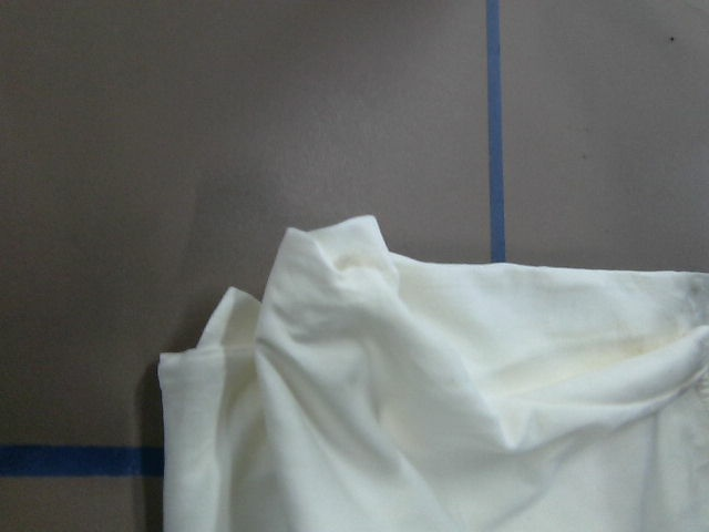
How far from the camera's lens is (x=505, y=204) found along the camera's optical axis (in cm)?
28.8

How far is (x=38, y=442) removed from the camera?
168mm

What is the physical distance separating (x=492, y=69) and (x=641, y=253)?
6.04 inches

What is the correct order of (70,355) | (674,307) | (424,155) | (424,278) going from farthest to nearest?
1. (674,307)
2. (424,155)
3. (424,278)
4. (70,355)

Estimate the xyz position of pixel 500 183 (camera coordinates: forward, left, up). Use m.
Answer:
(0.290, -0.082, 0.048)

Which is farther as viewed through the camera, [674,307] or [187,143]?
[674,307]

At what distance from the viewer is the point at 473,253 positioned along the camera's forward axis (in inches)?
10.61

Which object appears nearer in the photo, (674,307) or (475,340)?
(475,340)

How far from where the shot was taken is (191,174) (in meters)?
0.210

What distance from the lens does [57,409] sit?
17.2 cm

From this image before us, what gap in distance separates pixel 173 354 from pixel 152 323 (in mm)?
14

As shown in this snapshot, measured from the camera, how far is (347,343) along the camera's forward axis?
0.679 ft

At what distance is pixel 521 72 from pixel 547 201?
8.3 cm

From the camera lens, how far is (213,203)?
21.2 cm

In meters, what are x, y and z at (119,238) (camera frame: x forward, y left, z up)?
(0.193, 0.088, 0.011)

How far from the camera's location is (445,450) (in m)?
0.221

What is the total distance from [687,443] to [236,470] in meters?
0.262

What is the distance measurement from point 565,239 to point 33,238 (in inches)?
10.53

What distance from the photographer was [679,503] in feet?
0.940

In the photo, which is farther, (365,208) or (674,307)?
(674,307)

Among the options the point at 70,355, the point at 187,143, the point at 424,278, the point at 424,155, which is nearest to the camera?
the point at 70,355

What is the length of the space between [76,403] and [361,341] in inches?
4.12

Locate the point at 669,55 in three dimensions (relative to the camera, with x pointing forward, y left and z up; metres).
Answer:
(0.404, -0.248, 0.168)
